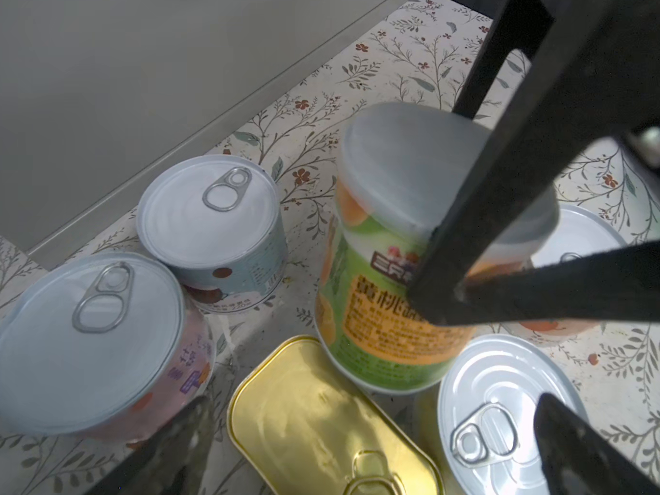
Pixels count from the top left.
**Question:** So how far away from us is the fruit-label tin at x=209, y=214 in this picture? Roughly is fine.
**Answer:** 183 mm

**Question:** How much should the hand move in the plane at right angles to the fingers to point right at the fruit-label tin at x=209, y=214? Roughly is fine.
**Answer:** 90 mm to the left, 12 mm up

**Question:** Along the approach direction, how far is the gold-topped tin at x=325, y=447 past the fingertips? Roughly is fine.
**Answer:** 27 mm

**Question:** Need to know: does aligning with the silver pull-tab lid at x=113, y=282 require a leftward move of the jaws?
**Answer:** yep

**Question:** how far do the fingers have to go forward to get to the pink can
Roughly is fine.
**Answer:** 43 mm

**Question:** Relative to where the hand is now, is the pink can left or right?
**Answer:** left

